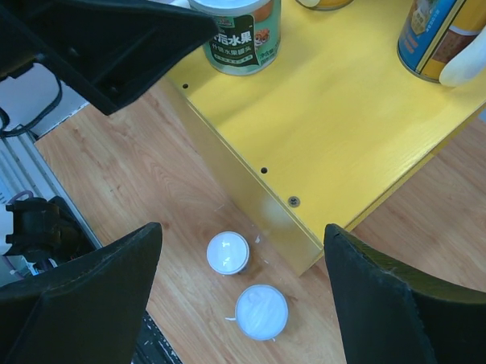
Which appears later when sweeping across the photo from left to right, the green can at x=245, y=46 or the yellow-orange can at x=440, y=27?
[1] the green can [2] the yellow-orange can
2
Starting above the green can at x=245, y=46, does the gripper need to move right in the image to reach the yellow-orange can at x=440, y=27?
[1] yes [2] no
1
